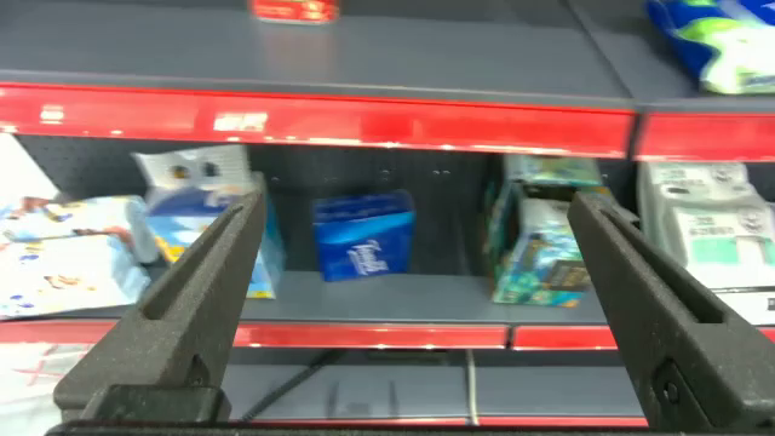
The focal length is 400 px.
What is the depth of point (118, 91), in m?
0.32
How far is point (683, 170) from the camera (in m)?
0.71
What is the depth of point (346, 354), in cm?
101.1
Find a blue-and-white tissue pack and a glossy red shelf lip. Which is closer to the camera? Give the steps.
Blue-and-white tissue pack: at (365, 223), depth ~ 58.8 cm
Glossy red shelf lip: at (44, 109), depth ~ 32.0 cm
Comparison: 32.0 < 58.8
Answer: glossy red shelf lip
